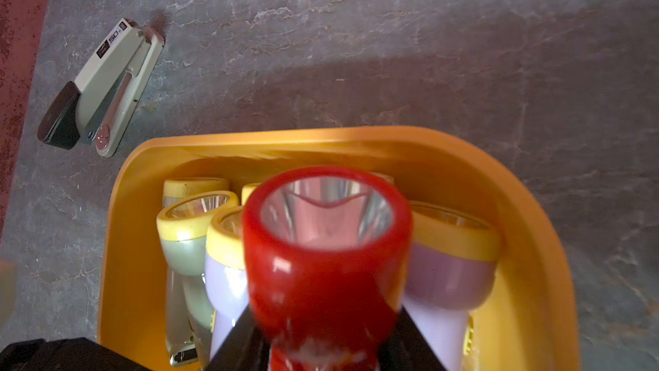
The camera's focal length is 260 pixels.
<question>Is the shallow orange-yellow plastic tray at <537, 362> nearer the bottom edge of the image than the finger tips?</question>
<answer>yes</answer>
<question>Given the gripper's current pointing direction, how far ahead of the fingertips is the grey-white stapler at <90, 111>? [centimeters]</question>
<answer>19.6cm</answer>
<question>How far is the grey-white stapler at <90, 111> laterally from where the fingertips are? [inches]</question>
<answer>left by 9.5in</answer>
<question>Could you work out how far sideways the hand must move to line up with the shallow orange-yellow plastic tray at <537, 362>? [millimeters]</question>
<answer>right by 70mm</answer>
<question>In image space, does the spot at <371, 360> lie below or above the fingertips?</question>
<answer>below</answer>
